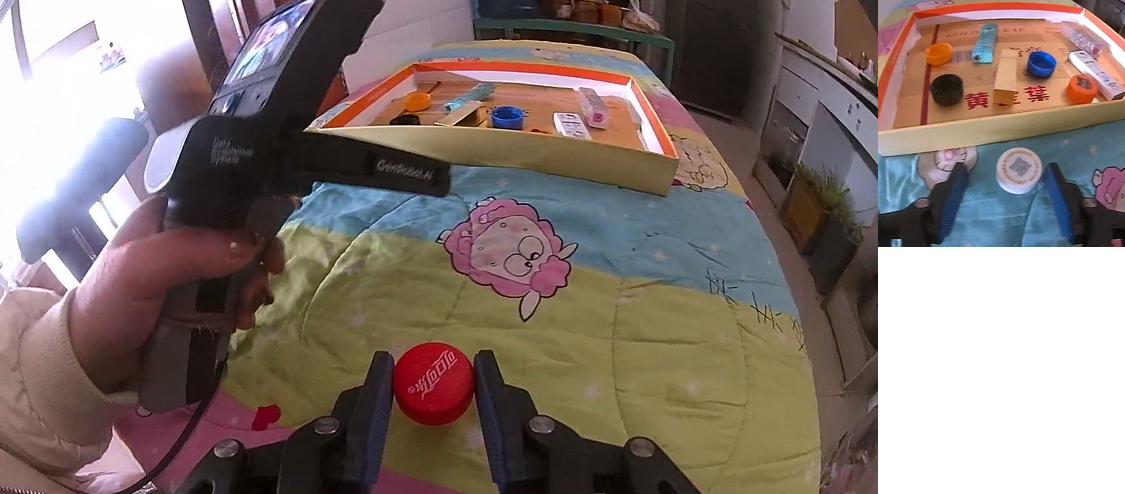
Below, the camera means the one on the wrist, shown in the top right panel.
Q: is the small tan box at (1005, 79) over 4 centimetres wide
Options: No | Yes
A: No
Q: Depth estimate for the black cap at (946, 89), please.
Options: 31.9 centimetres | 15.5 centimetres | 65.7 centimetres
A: 15.5 centimetres
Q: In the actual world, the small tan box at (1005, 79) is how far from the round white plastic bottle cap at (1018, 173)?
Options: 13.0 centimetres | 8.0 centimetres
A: 8.0 centimetres
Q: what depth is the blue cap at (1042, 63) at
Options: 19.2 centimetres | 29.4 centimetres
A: 19.2 centimetres
